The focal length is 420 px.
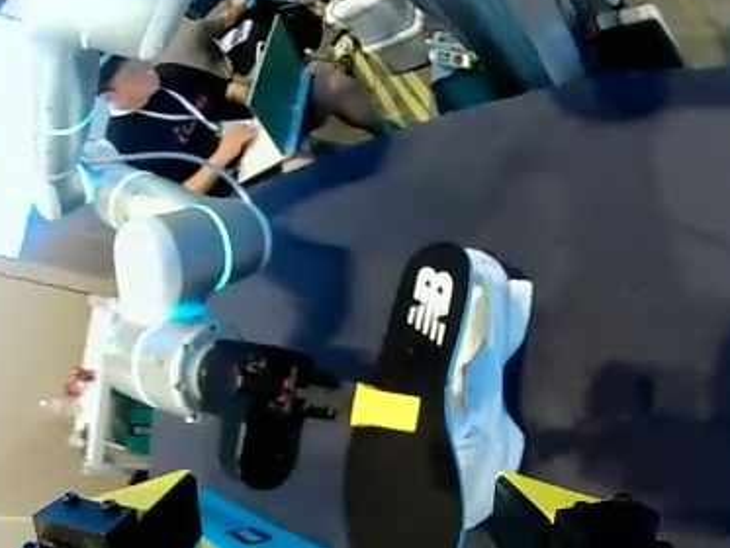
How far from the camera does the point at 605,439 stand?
34.0cm

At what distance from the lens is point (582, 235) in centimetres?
41.4

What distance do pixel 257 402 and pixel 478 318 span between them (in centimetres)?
21.2

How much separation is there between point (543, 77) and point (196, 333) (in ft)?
2.833

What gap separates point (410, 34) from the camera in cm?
152.2

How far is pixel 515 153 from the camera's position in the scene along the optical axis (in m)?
0.492

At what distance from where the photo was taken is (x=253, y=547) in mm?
469

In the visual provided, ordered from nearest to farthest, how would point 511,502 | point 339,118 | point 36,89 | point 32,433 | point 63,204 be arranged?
point 511,502 < point 36,89 < point 63,204 < point 339,118 < point 32,433

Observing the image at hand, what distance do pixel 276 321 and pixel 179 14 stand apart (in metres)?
0.512

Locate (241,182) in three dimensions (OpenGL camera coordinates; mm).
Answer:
(-388, 296, -1260)

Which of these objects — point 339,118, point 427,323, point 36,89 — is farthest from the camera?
point 339,118

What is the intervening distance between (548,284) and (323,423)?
1.219 ft

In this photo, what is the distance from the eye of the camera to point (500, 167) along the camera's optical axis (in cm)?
50.4

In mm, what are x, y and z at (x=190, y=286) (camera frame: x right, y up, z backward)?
(-173, -10, -387)

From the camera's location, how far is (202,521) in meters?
0.526

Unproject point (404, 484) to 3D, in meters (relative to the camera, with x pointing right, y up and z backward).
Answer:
(0.025, -0.129, -0.232)

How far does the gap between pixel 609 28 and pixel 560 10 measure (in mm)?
339

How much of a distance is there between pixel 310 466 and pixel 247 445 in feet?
1.096

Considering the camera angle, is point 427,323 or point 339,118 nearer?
point 427,323

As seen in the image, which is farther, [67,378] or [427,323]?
[67,378]

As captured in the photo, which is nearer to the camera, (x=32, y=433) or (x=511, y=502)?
(x=511, y=502)

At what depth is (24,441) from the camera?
1601 millimetres

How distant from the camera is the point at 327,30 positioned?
7.775ft
